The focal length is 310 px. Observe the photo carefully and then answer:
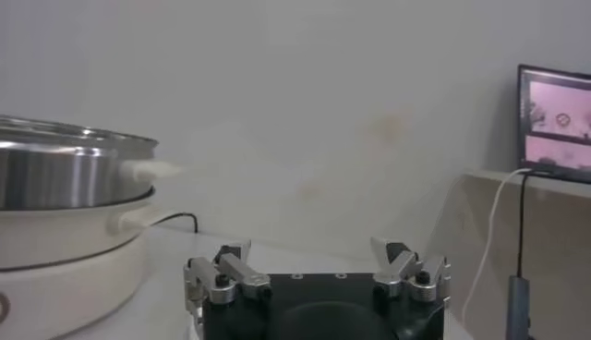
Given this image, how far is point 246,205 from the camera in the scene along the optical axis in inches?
28.93

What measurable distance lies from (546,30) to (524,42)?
55 mm

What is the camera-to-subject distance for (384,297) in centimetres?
14.8

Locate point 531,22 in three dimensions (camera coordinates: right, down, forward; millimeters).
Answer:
(546, -354, 713)

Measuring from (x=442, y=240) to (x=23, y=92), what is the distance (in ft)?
3.452

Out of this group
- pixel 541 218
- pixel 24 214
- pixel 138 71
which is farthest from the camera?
pixel 138 71

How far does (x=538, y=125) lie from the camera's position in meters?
0.662

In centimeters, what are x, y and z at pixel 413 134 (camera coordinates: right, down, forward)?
(27.1, -9.3, 72.3)

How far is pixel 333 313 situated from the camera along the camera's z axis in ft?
0.435

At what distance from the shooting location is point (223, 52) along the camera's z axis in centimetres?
69.9

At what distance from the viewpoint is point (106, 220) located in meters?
0.334

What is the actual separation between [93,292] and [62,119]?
0.562 m

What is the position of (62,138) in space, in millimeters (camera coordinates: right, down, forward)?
(-229, -34, 293)

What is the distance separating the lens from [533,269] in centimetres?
57.5

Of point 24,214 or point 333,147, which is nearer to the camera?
point 24,214

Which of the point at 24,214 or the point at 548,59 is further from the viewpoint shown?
the point at 548,59

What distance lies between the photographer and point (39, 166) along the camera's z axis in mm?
282

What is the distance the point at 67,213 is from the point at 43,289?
0.254ft

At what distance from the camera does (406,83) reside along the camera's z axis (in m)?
0.714

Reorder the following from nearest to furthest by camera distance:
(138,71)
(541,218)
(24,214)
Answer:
(24,214) → (541,218) → (138,71)

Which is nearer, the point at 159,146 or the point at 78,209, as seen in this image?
the point at 78,209

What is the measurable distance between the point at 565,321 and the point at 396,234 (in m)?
0.338

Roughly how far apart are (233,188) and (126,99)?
325 millimetres
